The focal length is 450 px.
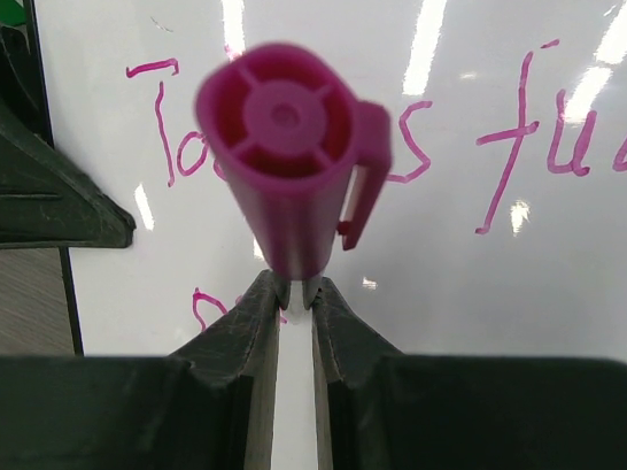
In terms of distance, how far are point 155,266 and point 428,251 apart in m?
0.13

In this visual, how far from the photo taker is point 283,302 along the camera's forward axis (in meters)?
0.13

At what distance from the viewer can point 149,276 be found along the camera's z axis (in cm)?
21.5

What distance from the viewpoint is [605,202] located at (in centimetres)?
14.7

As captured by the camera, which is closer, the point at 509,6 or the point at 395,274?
the point at 509,6

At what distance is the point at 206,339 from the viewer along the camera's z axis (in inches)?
3.55

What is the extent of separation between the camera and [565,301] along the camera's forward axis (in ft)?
0.52

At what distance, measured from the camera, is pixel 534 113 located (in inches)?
5.82

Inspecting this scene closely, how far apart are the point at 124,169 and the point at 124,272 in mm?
52

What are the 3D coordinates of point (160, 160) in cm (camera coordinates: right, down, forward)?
(-6.8, -3.3, 19.7)

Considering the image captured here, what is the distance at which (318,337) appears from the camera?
95mm

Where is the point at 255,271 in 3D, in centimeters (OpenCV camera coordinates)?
(-2.5, 1.6, 19.6)

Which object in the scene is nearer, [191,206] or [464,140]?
[464,140]

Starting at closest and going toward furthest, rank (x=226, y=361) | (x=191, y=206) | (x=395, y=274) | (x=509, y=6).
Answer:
(x=226, y=361)
(x=509, y=6)
(x=395, y=274)
(x=191, y=206)

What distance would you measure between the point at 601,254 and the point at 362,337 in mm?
105

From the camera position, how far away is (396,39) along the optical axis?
0.16 metres

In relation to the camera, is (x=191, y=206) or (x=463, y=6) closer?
(x=463, y=6)

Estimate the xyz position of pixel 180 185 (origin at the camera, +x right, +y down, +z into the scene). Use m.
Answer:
(-0.059, -0.022, 0.197)

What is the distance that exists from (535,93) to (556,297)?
70mm

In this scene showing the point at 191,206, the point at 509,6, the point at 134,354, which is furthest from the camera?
the point at 134,354

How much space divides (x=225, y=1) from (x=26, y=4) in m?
0.10

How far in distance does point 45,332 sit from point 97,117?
21.5 centimetres

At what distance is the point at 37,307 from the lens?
346 mm
